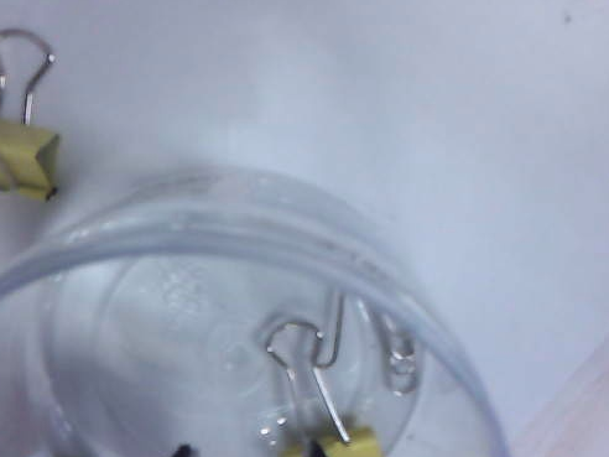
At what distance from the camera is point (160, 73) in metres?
0.130

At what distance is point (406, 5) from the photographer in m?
0.127

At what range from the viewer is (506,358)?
0.483 feet

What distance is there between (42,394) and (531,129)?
13.9cm

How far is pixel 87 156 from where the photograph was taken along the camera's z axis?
0.438ft

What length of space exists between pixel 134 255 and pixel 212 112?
0.040m

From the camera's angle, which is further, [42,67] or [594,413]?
[594,413]

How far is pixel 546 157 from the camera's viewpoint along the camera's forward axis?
0.136 meters

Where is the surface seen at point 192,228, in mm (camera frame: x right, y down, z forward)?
(-27, 0, 137)

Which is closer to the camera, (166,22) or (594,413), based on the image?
(166,22)

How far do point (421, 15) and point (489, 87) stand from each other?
0.90 inches

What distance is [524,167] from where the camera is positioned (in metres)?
0.136

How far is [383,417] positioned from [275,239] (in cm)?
5.7

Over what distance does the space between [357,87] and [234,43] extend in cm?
3.0

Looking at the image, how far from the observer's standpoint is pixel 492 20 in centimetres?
12.8

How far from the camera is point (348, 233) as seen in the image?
0.139 meters

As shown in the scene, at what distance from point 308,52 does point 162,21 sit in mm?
33

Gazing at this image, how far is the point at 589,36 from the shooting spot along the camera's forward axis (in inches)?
5.09

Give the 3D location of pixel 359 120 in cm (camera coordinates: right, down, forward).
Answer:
(1.3, -2.5, 13.3)

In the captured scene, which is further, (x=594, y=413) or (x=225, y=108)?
(x=594, y=413)

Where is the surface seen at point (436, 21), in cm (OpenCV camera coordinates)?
(3.0, -4.7, 12.8)
